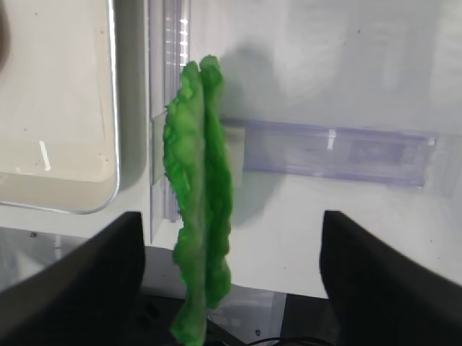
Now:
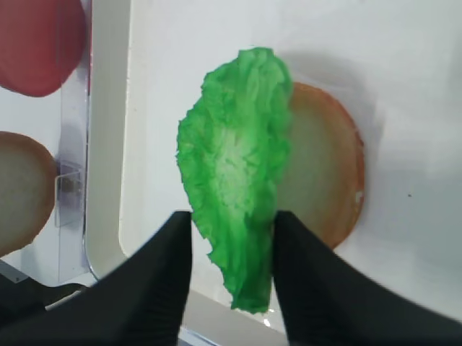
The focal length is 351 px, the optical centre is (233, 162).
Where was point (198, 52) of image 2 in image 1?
out of view
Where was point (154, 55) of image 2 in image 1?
out of view
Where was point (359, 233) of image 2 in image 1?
[13, 59]
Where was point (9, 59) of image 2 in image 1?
out of view
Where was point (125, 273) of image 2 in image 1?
on the gripper
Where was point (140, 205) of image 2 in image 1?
out of view
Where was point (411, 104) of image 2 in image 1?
out of view
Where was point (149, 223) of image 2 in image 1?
out of view
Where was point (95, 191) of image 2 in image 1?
out of view
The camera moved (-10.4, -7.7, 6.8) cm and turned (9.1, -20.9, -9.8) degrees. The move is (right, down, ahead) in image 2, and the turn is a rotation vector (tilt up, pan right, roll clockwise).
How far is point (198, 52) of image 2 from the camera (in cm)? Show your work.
Same point in image 1: out of view, so can't triangulate
Estimated depth ~ 21.8 cm
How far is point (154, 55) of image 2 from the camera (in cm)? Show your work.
Same point in image 1: out of view, so can't triangulate
Estimated depth ~ 23.5 cm
